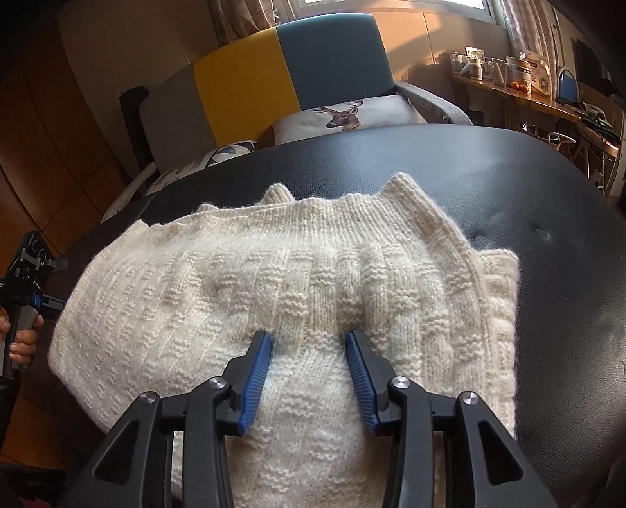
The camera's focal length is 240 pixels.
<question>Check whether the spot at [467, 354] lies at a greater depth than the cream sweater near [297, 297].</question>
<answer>no</answer>
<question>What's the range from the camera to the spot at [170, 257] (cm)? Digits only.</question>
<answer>18.2</answer>
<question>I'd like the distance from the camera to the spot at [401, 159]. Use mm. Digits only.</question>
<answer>273</answer>
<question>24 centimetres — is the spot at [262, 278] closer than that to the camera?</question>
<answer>yes</answer>
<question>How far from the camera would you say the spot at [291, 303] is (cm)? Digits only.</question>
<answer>12.7</answer>
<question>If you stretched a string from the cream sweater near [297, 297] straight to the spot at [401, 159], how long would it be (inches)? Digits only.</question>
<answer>9.9</answer>
